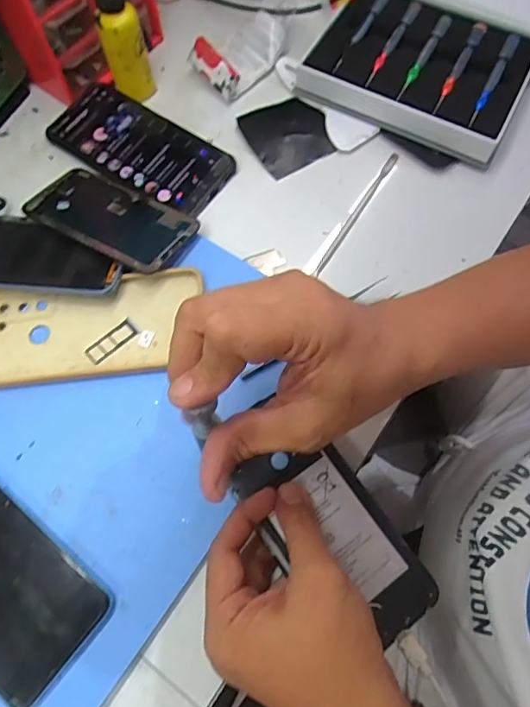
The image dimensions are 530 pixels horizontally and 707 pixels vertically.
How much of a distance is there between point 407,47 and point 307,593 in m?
0.48

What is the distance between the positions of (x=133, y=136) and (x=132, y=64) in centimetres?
6.2

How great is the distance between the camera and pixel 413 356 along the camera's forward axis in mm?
259

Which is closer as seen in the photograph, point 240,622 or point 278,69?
point 240,622

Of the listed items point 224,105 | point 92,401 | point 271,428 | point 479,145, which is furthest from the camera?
point 224,105

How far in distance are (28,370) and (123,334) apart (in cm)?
7.1

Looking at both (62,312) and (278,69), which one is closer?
(62,312)

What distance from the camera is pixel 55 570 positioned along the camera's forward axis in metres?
0.31

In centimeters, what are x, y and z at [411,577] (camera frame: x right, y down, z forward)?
(9.0, 13.8, 30.8)

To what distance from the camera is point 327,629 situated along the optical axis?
0.809 ft

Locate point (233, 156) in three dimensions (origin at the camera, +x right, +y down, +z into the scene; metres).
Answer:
(-0.028, -0.177, 0.437)

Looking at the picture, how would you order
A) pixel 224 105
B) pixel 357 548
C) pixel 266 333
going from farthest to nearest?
1. pixel 224 105
2. pixel 357 548
3. pixel 266 333

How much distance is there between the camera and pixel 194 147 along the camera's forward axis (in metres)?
0.43

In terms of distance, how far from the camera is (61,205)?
409 mm

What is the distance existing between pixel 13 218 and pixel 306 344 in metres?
0.32

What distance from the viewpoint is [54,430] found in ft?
1.15

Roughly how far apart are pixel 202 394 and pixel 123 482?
0.16 m

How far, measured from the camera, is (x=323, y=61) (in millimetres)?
502

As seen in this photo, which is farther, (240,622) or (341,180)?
(341,180)

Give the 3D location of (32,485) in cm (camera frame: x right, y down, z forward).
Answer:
(-15.6, 8.8, 33.6)

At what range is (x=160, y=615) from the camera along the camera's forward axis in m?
0.31

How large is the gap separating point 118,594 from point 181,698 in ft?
0.23

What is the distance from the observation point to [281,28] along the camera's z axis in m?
0.47
